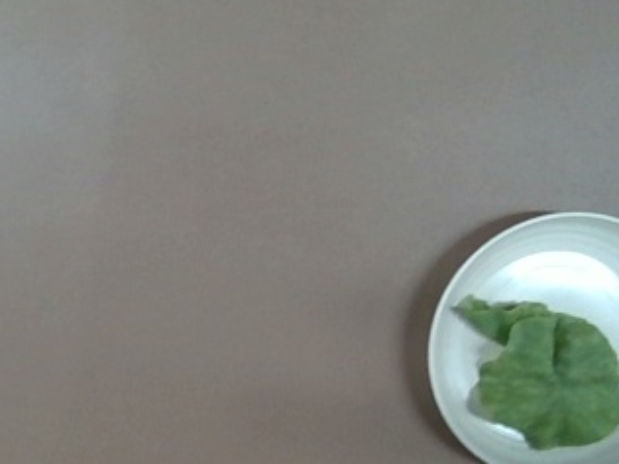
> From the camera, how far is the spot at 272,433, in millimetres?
around 577 mm
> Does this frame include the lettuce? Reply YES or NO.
YES
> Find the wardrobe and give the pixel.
not in this picture
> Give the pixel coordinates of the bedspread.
no bedspread in view
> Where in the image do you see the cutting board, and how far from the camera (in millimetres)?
can't see any cutting board
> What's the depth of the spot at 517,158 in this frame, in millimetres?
around 587 mm
